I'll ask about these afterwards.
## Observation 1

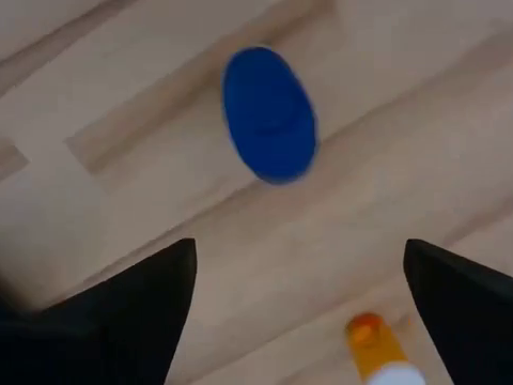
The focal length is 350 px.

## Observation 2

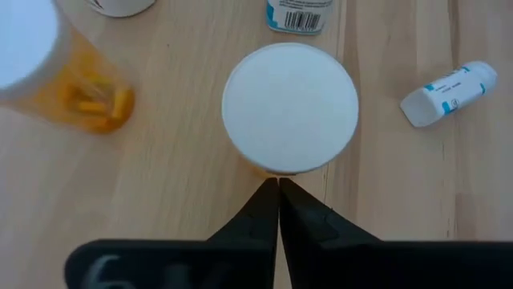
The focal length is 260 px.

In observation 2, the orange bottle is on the left.
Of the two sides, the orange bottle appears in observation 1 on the right.
